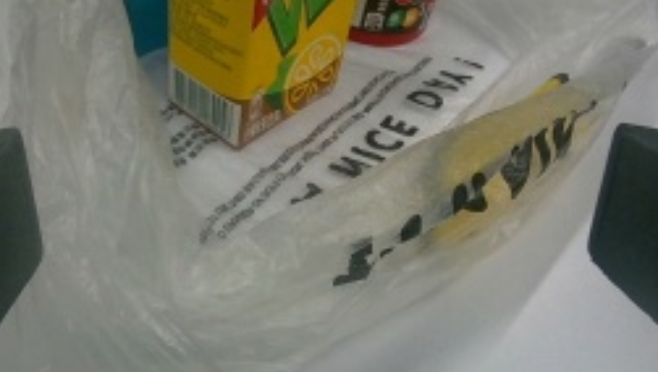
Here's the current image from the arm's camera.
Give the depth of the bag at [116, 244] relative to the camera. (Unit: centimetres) It's 13.1 centimetres away.
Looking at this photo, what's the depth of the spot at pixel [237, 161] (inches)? The camera is 8.4 inches from the spot at pixel [237, 161].
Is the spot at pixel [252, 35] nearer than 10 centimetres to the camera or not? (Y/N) N.
